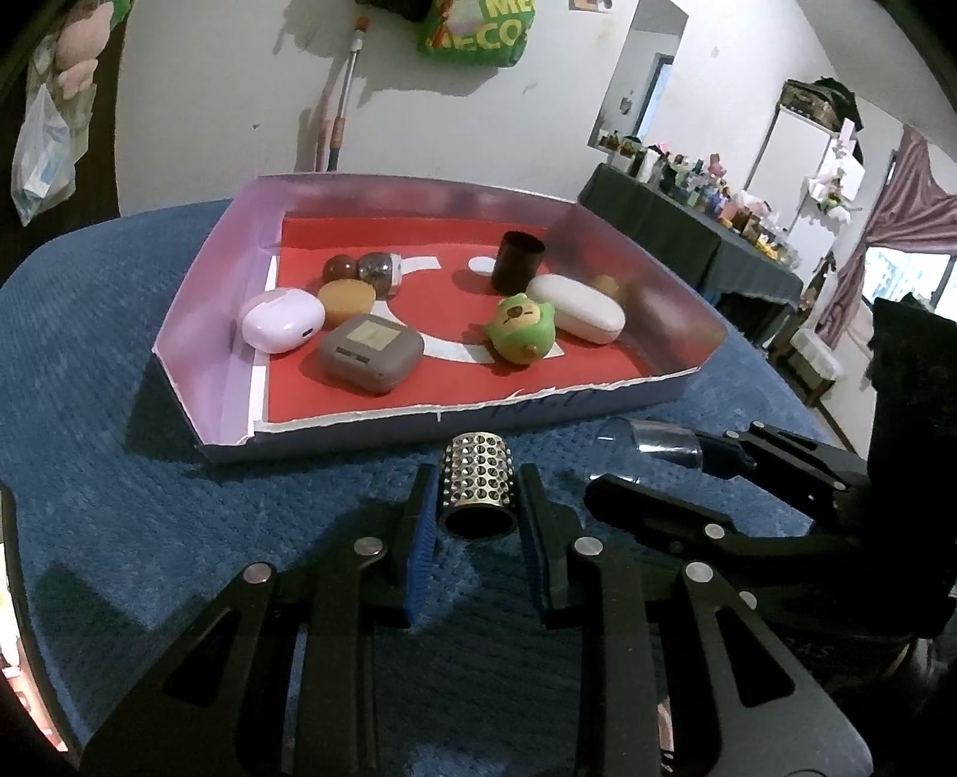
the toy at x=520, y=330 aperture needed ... 4.0 centimeters
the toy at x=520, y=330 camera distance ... 21.4 centimeters
